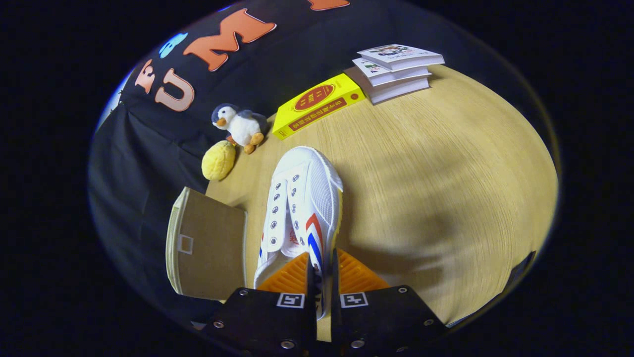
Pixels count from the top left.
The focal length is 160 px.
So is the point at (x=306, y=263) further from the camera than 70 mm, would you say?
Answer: yep
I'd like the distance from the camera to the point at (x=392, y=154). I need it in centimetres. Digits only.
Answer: 22.8
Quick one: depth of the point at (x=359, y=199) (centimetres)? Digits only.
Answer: 22.4
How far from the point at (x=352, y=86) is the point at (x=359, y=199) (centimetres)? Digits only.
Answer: 30.1
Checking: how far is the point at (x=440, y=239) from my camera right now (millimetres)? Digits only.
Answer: 139
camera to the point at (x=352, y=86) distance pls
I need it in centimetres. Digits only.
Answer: 31.1
